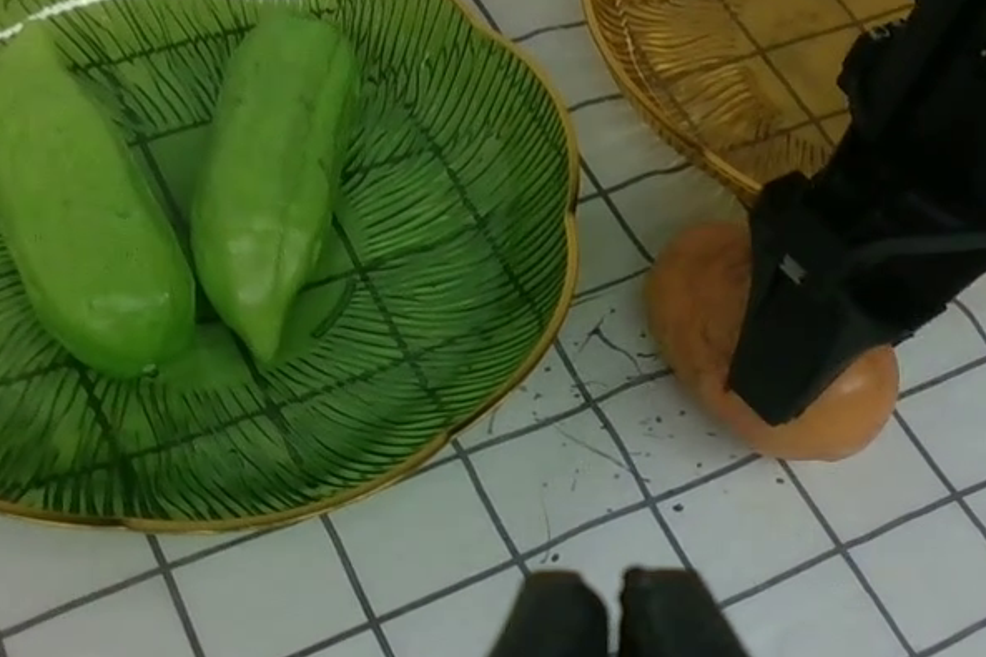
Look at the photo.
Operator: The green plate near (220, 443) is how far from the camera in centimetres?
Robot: I'd say 46.1 cm.
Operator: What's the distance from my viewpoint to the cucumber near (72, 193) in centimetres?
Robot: That's 45.1 cm.
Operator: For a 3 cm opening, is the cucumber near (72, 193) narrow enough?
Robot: no
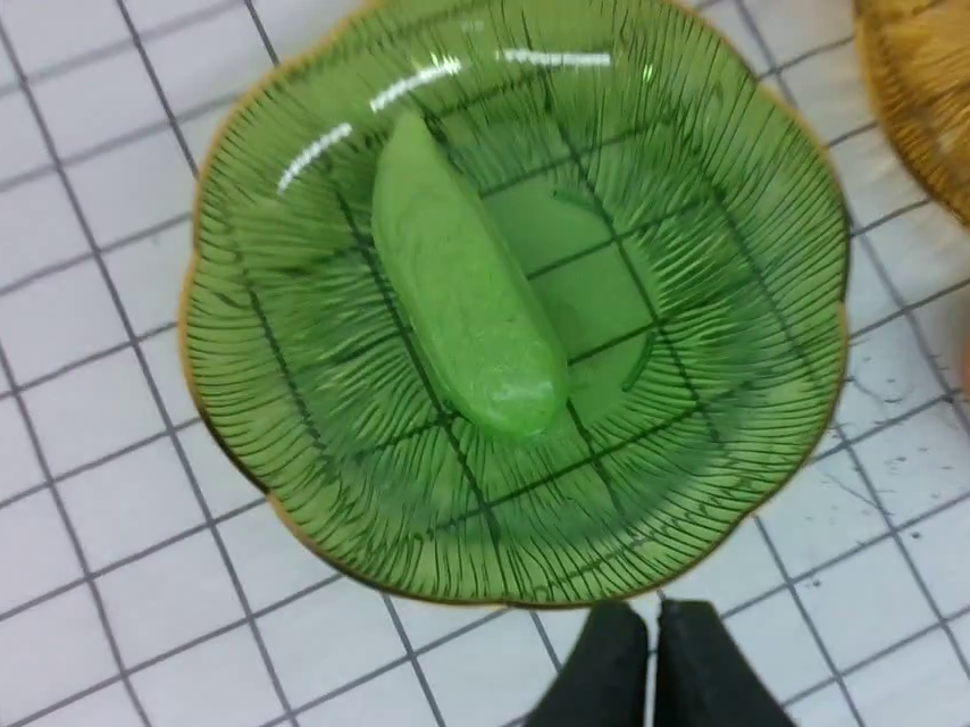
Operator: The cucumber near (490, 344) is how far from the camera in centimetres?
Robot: I'd say 36.9 cm.
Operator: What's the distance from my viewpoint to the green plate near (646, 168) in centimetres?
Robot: That's 43.1 cm.
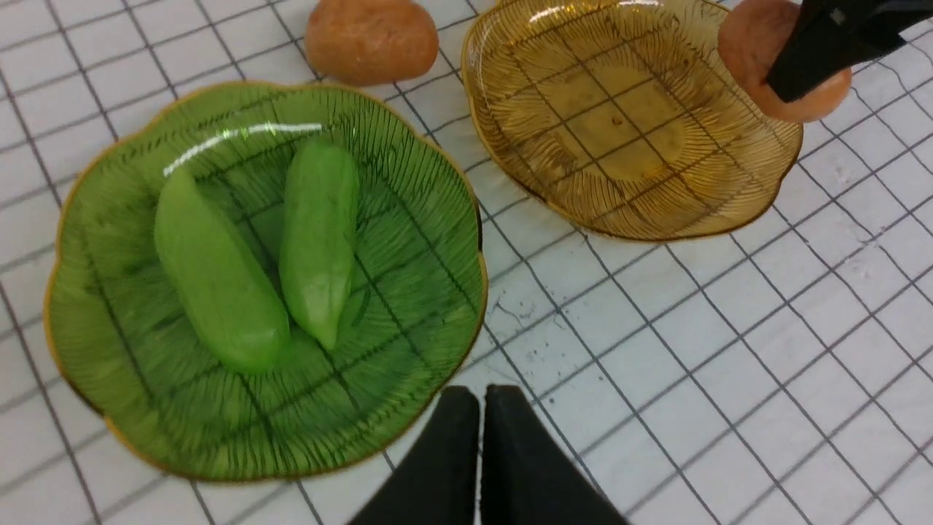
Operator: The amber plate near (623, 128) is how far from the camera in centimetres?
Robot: I'd say 51.4 cm.
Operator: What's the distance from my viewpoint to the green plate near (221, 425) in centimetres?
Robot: That's 37.1 cm.
